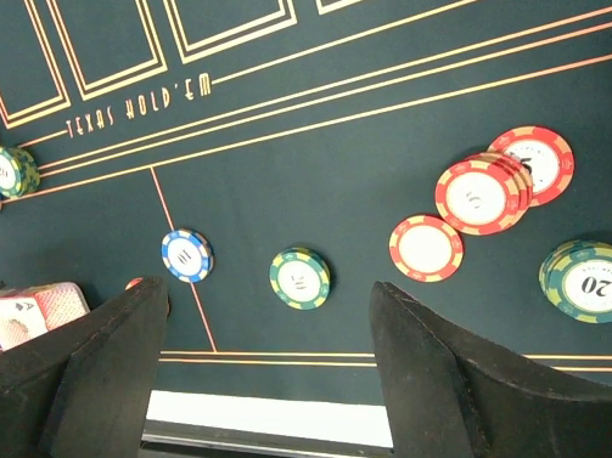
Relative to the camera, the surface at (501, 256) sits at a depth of 26 cm.
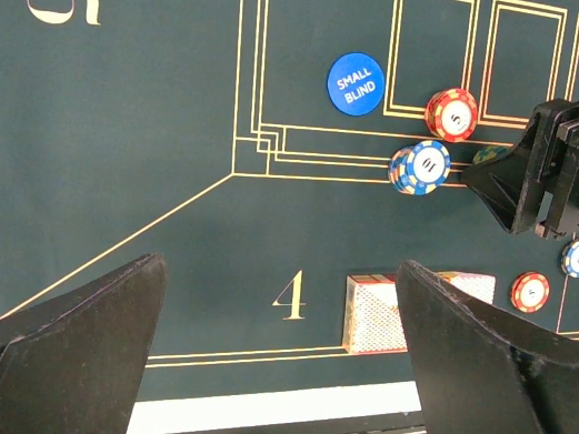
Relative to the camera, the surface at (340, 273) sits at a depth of 38 cm.
